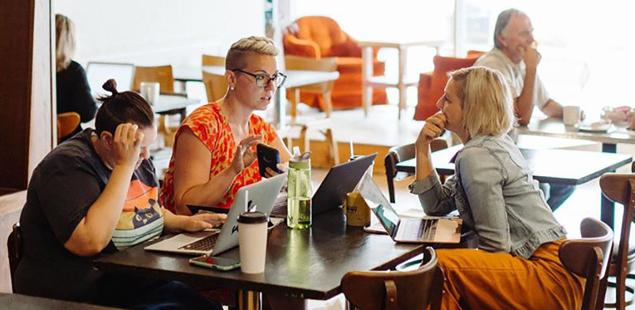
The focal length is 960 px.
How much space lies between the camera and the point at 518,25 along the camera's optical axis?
17.7 ft

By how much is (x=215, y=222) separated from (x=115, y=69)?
3181mm

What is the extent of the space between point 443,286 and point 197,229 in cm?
78

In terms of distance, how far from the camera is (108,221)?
260cm

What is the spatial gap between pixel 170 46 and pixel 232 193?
10.4 ft

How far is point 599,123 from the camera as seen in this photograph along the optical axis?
198 inches

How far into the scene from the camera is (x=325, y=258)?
2.65 metres

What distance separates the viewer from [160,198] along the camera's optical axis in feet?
10.5

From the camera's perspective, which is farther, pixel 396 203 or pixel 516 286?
pixel 396 203

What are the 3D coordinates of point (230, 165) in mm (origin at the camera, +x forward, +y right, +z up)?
(3232, -294, -37)

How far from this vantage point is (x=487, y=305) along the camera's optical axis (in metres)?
2.96

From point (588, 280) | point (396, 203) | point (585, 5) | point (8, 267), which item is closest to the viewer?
point (588, 280)

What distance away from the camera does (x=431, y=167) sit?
341cm

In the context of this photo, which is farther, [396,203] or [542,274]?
[396,203]

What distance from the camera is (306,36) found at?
9.62 metres

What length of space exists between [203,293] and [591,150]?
16.3 ft

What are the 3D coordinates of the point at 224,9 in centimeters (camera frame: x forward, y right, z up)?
(717, -70, 109)

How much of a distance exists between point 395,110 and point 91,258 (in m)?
6.99

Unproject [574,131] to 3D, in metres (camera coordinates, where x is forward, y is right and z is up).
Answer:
(5.04, 1.35, 0.12)

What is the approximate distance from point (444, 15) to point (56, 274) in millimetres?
6685

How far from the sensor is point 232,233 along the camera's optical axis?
8.80 feet

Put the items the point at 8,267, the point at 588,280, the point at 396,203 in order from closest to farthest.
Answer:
the point at 588,280 → the point at 8,267 → the point at 396,203

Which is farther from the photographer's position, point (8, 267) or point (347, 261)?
point (8, 267)
